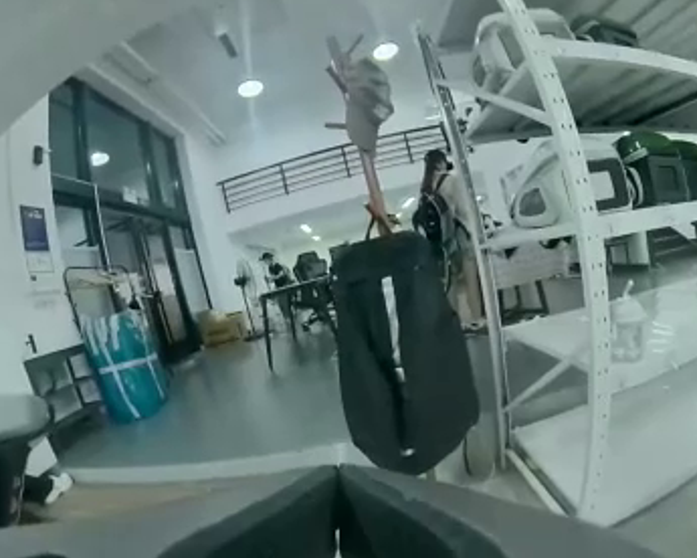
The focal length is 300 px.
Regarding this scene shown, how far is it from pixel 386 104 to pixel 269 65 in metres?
5.44

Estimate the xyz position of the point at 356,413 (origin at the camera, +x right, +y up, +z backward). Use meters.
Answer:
(0.021, -0.329, -0.702)

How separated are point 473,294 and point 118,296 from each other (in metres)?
4.01

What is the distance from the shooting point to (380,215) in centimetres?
80.2

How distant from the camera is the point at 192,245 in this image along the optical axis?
5.49 m

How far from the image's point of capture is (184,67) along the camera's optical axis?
411.9cm

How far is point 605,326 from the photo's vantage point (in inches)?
21.89

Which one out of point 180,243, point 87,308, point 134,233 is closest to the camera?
point 87,308

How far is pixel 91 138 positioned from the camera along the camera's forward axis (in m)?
3.38

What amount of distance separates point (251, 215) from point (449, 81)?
5868mm

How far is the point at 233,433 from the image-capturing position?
1.54 meters

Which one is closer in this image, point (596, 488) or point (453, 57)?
point (596, 488)

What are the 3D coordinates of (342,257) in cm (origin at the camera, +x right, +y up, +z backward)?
(-1.5, 5.4, -76.2)

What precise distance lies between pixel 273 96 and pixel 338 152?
1.74 metres

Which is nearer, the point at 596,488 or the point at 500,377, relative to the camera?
the point at 596,488

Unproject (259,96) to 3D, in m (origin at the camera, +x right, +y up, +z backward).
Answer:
(-1.708, 3.648, -5.533)

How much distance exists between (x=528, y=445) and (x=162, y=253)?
524.4 centimetres

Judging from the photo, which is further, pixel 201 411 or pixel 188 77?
pixel 188 77

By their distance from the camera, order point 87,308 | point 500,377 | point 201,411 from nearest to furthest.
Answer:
point 500,377 < point 201,411 < point 87,308

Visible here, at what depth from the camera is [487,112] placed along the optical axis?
900 mm

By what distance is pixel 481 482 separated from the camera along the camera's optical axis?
41.50 inches

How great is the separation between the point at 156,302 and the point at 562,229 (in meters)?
4.79

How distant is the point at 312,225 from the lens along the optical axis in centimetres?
642.1
